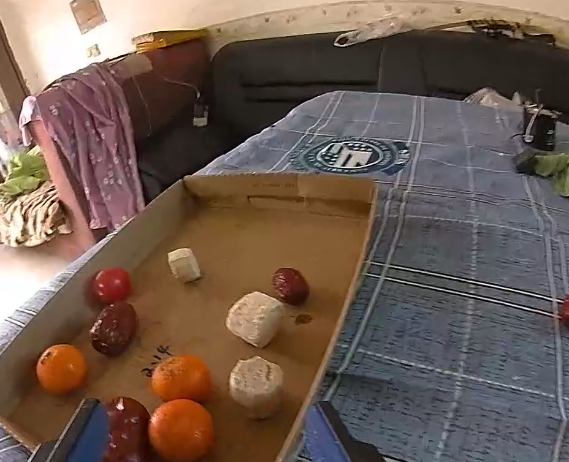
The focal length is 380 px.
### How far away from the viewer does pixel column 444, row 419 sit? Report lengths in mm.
170

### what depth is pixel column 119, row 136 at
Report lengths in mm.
1343

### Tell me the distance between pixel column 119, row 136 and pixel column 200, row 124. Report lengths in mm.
417

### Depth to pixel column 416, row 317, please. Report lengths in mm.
238

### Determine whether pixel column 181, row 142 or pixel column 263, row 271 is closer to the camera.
pixel column 263, row 271

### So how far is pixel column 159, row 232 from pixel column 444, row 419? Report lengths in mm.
296

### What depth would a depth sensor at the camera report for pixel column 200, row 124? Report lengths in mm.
1652

